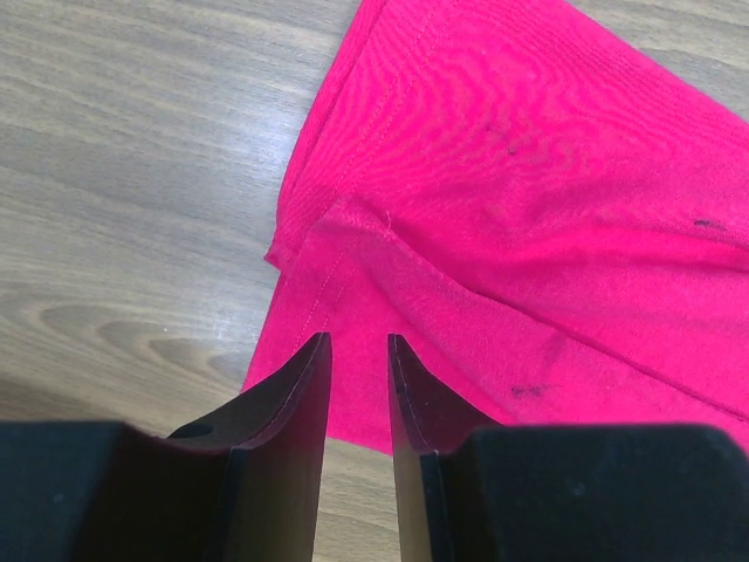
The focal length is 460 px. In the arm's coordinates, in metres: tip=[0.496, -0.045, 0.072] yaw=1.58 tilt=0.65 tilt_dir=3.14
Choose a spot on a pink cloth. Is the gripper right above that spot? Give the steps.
Pink cloth: pixel (510, 196)
Spot straight below the gripper: (361, 303)
Error right in the picture: about 0.061 m
Error up in the picture: about 0.046 m
Picture right, in the arm's axes = (cos(yaw), sin(yaw)) = (cos(1.58), sin(1.58)) = (-0.009, 1.000)
Picture up, in the arm's axes = (-sin(yaw), cos(yaw)) = (-1.000, -0.009)
Move = error right * picture right + error up * picture up = 0.061 * (-0.009, 1.000) + 0.046 * (-1.000, -0.009) = (-0.047, 0.061) m
New position = tip + move = (0.496, -0.045) + (-0.047, 0.061) = (0.449, 0.016) m
Distance to move = sqrt((-0.047)^2 + 0.061^2) = 0.077 m
Lined up (within 0.02 m)? 0.077 >= 0.02, so no
